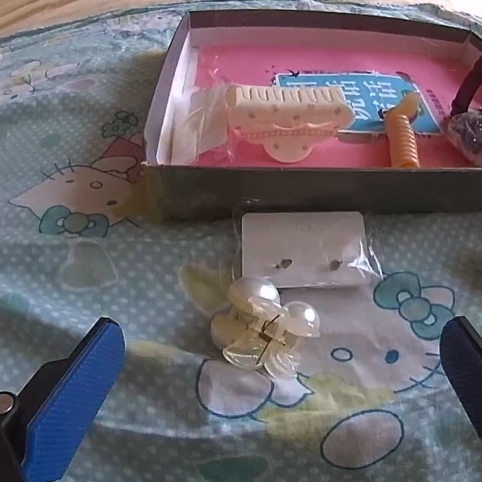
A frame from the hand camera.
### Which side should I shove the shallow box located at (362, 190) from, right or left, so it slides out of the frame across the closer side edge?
Left

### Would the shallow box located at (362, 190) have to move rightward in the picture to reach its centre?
No

